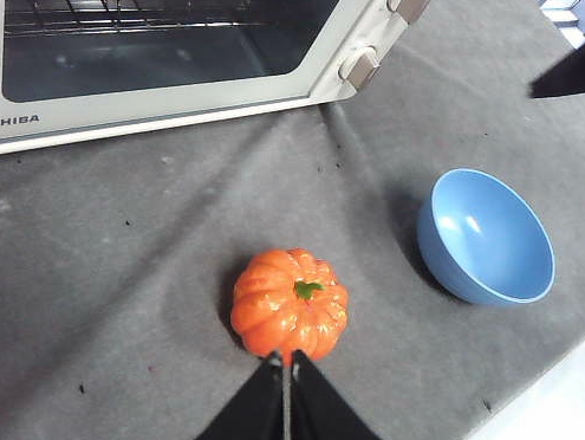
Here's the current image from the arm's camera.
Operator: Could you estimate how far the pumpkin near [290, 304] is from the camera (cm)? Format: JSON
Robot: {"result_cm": 35.0}
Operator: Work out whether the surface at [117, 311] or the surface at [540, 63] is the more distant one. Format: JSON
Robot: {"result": "surface at [540, 63]"}
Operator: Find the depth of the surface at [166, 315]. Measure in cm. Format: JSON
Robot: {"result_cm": 36.1}
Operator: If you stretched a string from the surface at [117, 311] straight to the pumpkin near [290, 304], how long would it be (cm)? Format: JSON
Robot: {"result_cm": 11.2}
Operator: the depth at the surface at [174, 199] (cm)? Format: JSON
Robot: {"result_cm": 41.1}
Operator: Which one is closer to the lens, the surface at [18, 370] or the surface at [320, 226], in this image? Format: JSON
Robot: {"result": "surface at [18, 370]"}
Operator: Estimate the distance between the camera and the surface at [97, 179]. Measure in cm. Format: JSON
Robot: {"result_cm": 39.1}
